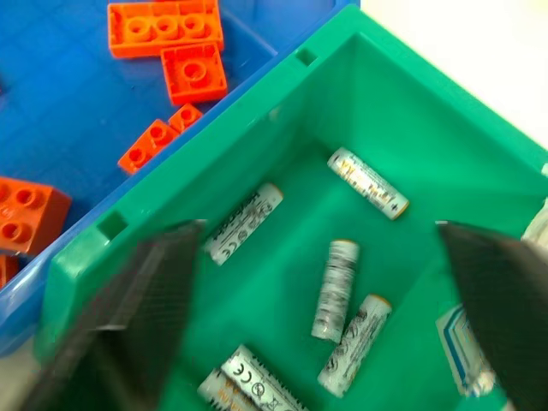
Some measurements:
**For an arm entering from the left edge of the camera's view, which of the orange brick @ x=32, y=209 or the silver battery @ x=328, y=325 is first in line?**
the orange brick

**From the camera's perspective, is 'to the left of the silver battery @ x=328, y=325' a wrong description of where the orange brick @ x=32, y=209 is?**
no

